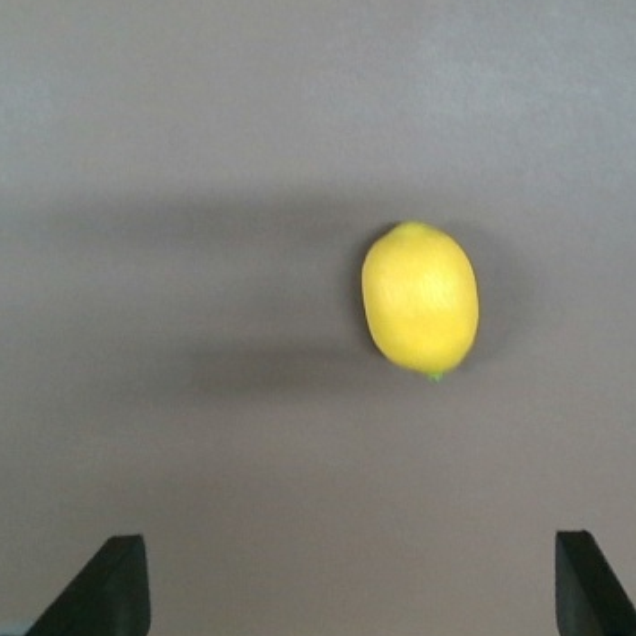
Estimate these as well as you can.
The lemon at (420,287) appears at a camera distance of 13.4in.
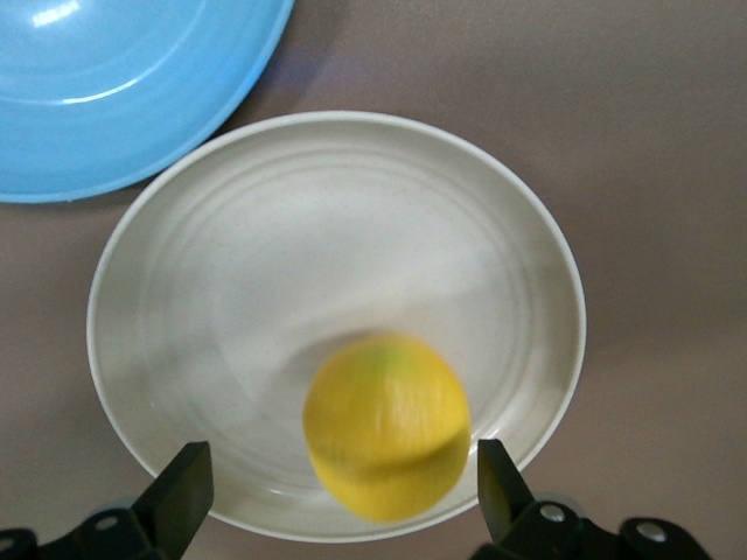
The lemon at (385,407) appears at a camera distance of 7.0in.
